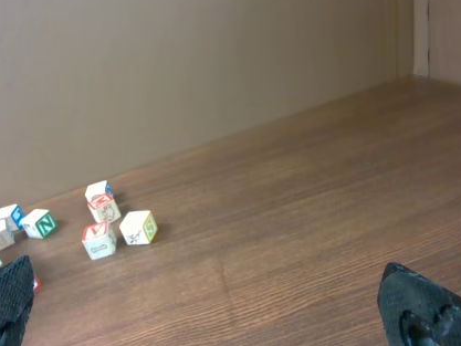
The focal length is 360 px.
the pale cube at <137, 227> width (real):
4.2 cm
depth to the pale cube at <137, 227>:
42.4 cm
